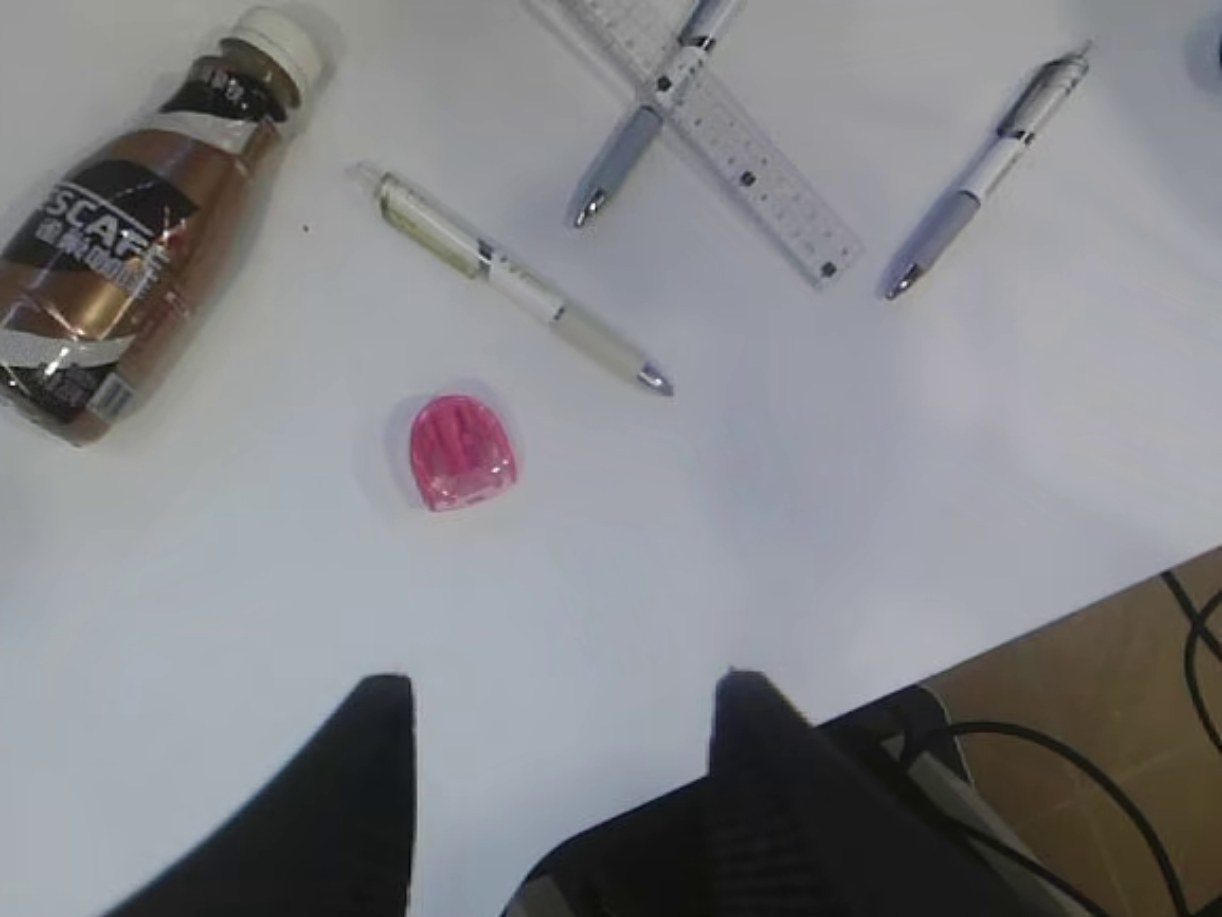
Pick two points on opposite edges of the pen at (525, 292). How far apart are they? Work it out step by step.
Physical span ≈ 14.9 cm
Edges: (356, 172), (671, 395)
Span in pixels = √((671 - 356)² + (395 - 172)²) = 386 px
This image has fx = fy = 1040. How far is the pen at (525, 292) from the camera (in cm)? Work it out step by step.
Distance = focal length · physical span / span in pixels = 1040 · 14.9 / 386 = 40.1 cm
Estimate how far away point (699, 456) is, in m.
0.413
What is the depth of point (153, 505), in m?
0.380
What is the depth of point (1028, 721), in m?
1.300
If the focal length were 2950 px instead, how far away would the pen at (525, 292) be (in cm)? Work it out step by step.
Distance = focal length · physical span / span in pixels = 2950 · 14.9 / 386 = 113.9 cm
